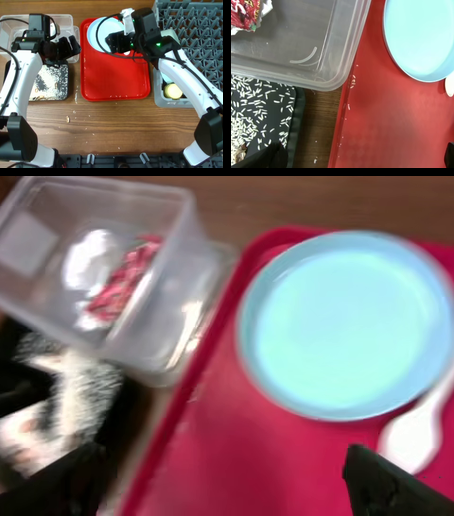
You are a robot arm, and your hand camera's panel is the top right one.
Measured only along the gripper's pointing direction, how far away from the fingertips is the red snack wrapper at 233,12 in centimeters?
The red snack wrapper at 233,12: 10.3 cm.

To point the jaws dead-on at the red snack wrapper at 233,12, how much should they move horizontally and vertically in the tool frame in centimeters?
Shift 12.6 cm to the left and 7.2 cm up.

